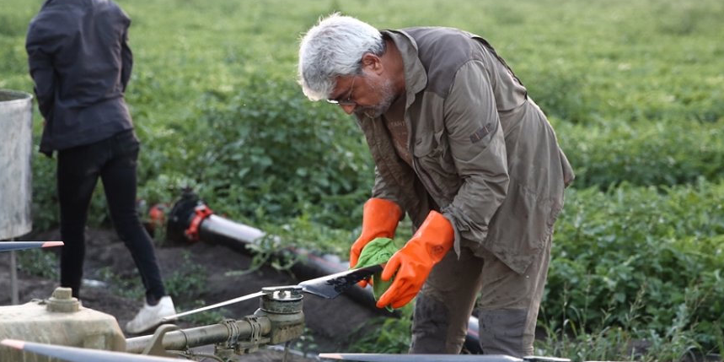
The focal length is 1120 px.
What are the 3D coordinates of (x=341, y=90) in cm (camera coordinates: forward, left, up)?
(355, 6, 29)

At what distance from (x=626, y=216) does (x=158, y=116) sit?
5.50 m

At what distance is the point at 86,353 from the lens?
2.37 meters

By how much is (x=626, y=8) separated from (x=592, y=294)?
92.6 ft

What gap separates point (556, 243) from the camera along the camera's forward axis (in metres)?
6.03

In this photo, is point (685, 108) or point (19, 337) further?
point (685, 108)

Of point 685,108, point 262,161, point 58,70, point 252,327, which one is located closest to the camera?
point 252,327

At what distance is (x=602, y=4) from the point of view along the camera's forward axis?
34.7 metres

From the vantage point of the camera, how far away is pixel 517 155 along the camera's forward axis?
375 cm

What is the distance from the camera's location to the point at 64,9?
5.25m

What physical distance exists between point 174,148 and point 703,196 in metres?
3.86

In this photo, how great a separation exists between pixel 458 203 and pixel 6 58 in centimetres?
1207

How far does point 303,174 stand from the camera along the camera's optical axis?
7.51 m

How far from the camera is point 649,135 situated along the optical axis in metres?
9.62

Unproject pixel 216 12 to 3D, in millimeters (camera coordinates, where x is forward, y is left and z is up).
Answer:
(26544, 3450, 3987)

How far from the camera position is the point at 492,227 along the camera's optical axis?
3.75m

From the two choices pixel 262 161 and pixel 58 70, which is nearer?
pixel 58 70

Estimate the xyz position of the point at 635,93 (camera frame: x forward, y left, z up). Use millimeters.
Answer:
(13600, -3312, 1063)

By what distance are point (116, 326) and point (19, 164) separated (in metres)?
2.24

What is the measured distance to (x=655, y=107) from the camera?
1231 cm

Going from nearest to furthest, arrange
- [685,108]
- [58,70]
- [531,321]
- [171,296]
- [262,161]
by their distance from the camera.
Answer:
[531,321] < [58,70] < [171,296] < [262,161] < [685,108]

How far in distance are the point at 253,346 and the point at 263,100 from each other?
15.4 feet

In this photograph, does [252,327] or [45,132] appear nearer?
[252,327]
